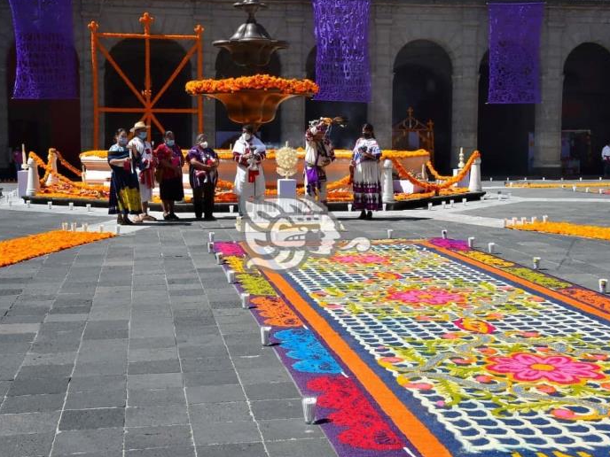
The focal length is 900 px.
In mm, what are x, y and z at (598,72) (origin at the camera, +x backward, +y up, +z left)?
(-35659, 6195, -11602)

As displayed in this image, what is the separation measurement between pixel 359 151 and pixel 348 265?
529 cm

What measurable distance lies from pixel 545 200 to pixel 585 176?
14462mm

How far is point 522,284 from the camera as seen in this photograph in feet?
29.7

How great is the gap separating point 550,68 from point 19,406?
29.8 m

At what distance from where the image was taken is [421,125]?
3330 cm

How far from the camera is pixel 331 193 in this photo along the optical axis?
62.0 ft

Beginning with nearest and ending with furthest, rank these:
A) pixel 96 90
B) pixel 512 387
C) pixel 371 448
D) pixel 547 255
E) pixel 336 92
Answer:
pixel 371 448
pixel 512 387
pixel 547 255
pixel 96 90
pixel 336 92

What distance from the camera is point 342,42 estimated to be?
2905 cm

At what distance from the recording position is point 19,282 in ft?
30.1

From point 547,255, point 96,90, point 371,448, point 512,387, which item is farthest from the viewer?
point 96,90

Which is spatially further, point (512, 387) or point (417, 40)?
point (417, 40)

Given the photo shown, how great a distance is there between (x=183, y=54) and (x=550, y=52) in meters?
13.3

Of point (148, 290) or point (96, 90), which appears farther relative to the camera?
point (96, 90)

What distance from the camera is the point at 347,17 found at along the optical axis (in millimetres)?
29163

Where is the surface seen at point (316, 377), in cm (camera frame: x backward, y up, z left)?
(-575, -96, -8)

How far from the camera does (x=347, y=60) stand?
1141 inches

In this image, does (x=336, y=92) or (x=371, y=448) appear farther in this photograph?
(x=336, y=92)

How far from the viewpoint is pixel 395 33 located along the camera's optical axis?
31710 millimetres

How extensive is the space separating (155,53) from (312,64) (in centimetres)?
598

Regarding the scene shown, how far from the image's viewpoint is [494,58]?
2989cm

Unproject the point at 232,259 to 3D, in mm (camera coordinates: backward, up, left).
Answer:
(-10748, -366, 863)

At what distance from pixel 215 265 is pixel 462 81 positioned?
23.6m
